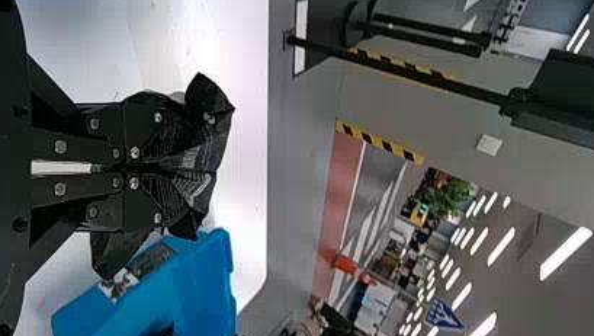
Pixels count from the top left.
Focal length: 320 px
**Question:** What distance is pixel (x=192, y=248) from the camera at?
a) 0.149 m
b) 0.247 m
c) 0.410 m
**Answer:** c

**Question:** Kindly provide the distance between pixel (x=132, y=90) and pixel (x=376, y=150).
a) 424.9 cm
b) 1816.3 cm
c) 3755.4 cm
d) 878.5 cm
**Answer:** a

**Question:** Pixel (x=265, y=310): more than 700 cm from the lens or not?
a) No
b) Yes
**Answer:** a

